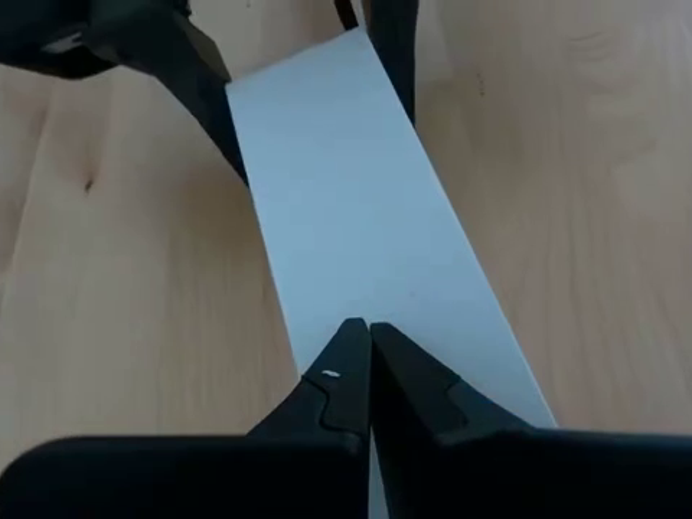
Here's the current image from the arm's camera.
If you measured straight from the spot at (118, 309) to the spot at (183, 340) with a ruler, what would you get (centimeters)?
~3.1 centimetres
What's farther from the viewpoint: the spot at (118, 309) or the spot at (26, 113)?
the spot at (26, 113)
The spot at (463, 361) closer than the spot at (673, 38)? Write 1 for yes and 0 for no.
1
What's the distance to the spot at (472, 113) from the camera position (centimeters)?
~16.6 centimetres
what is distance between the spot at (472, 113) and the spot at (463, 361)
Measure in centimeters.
~10.2 centimetres
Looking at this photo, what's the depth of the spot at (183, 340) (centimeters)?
~16.1 centimetres
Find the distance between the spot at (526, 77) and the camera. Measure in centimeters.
~16.6 centimetres
